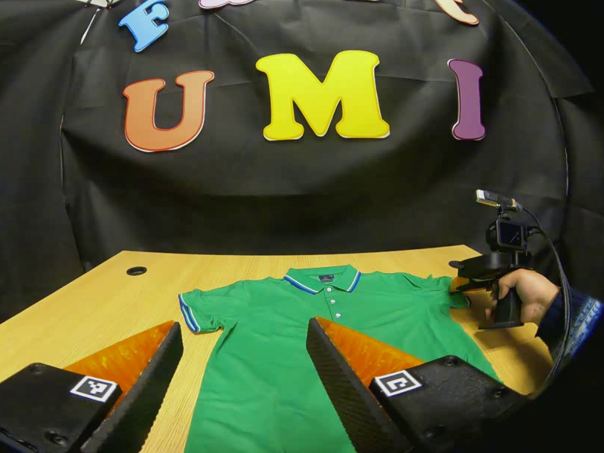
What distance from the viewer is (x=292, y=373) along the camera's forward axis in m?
0.260

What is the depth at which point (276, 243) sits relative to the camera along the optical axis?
2.233 ft

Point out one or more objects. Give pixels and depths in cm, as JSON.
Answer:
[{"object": "light wooden table", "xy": [97, 309], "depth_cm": 30.4}, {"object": "green polo shirt", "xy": [290, 347], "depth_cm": 30.9}]

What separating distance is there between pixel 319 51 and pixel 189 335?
792 mm

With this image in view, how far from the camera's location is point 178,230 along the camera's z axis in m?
0.647

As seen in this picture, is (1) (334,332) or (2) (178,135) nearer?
(1) (334,332)

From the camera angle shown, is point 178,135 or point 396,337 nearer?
point 396,337

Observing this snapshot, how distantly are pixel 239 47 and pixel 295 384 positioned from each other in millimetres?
868

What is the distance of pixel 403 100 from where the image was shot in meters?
0.510

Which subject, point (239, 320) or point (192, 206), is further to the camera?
point (192, 206)

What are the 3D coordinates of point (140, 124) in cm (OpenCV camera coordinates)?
(-45.8, -34.9, 52.4)

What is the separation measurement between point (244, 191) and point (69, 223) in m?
0.645

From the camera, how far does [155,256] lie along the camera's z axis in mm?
569

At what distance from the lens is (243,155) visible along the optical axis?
1.950 ft

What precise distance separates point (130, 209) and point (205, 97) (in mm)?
460

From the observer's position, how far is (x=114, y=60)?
42.0 centimetres

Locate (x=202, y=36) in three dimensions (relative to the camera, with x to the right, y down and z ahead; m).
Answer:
(-0.256, -0.677, 0.468)

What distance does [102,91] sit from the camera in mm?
448
